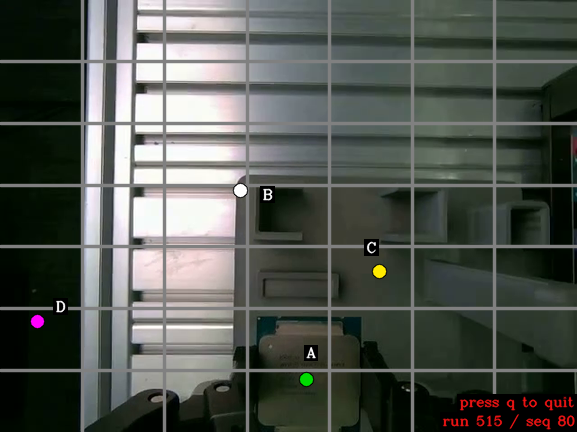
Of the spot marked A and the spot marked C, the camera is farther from the spot marked C.
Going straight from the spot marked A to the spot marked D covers 1255 millimeters.
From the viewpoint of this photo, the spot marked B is 268 millimeters away.
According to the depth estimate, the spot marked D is 1097 millimeters from the camera.
